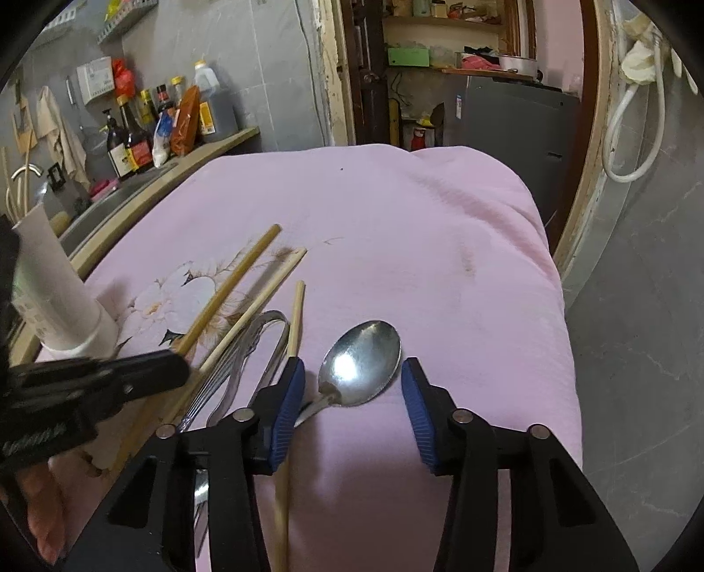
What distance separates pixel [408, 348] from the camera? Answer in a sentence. Pixel [408, 348] lies at roughly 13.4 centimetres from the camera.
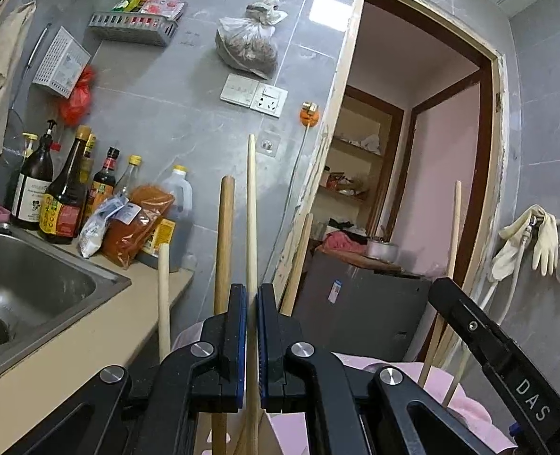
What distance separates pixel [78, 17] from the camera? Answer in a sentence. Pixel [78, 17] lies at roughly 48.8 centimetres from the camera.
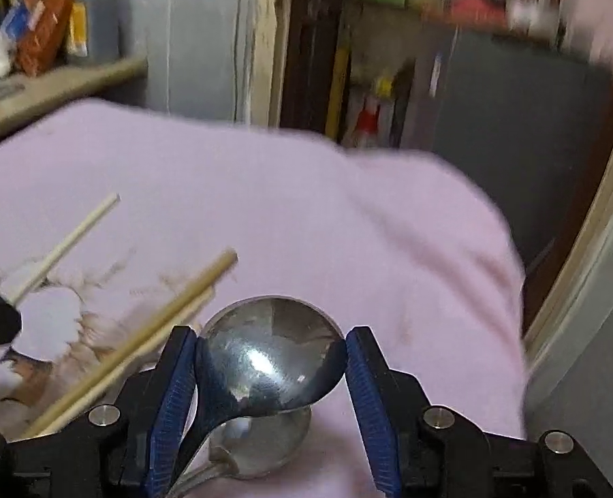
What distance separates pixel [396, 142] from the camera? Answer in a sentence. Pixel [396, 142] lies at roughly 165.9 centimetres from the camera.
